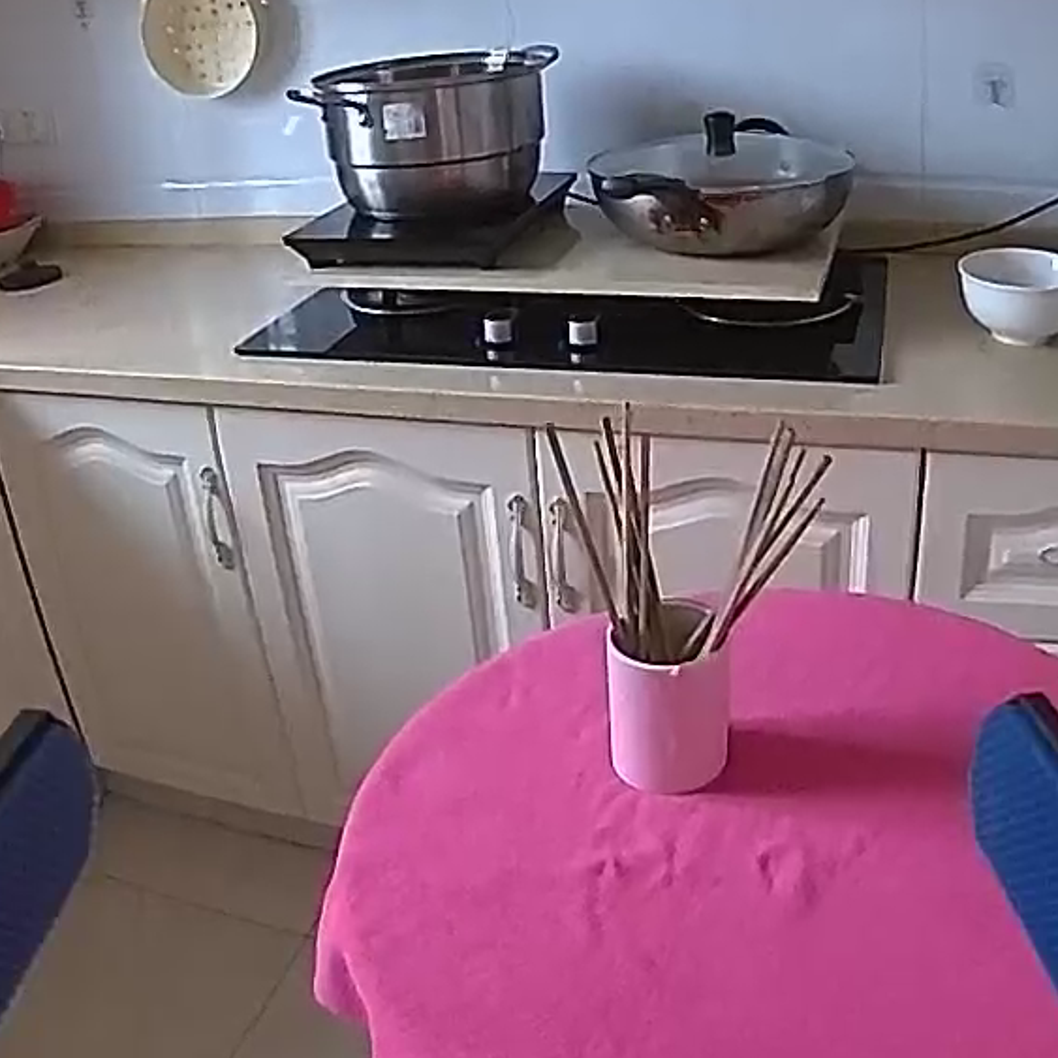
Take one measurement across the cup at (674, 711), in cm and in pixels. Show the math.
Real size ≈ 7.7 cm
Edges: (608, 710), (728, 713)
Size in pixels = √((728 - 608)² + (713 - 710)²) = 120 px
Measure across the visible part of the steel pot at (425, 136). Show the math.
Real size ≈ 25.8 cm
Edges: (329, 150), (544, 130)
Size in pixels = √((544 - 329)² + (150 - 130)²) = 216 px
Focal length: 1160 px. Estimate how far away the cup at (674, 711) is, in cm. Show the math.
Distance = focal length · real size / size in pixels = 1160 · 7.7 / 120 = 74.4 cm
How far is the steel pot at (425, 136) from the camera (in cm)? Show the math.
Distance = focal length · real size / size in pixels = 1160 · 25.8 / 216 = 138.6 cm
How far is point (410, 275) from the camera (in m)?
1.304
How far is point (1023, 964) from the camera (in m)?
0.548
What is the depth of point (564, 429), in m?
1.168
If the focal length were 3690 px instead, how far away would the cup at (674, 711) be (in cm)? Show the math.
Distance = focal length · real size / size in pixels = 3690 · 7.7 / 120 = 236.8 cm
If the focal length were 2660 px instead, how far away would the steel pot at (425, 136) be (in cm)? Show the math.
Distance = focal length · real size / size in pixels = 2660 · 25.8 / 216 = 317.7 cm
